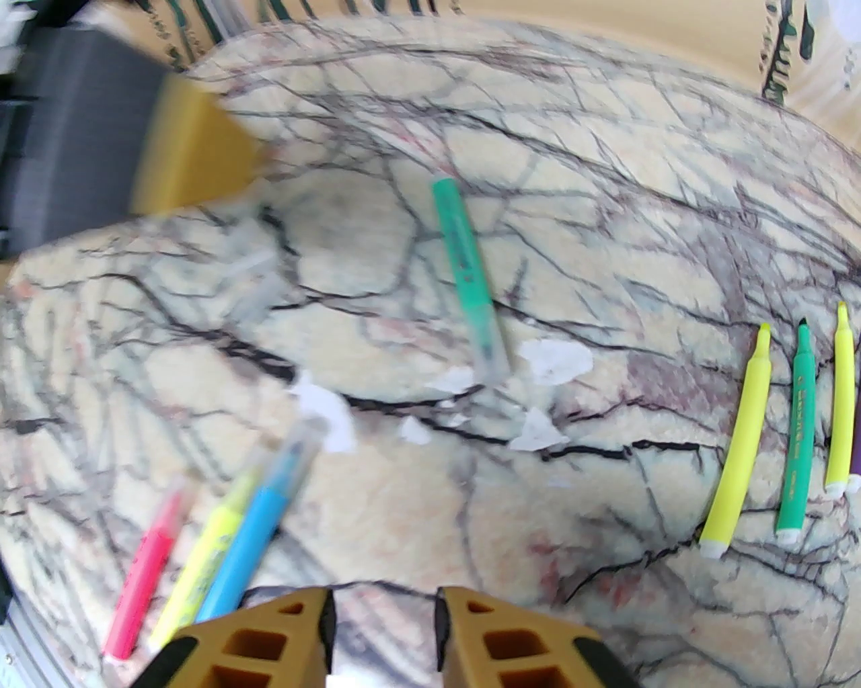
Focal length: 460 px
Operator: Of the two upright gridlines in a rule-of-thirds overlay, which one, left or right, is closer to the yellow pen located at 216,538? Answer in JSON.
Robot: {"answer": "left"}
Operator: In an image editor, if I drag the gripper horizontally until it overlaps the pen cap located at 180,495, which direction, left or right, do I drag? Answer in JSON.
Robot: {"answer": "left"}
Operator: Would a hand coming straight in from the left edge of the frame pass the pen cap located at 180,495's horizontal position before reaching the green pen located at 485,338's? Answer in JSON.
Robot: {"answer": "yes"}
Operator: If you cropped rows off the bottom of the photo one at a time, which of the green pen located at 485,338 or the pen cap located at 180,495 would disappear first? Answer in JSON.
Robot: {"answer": "the pen cap"}
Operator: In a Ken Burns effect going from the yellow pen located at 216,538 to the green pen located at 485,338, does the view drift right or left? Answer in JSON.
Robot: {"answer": "right"}
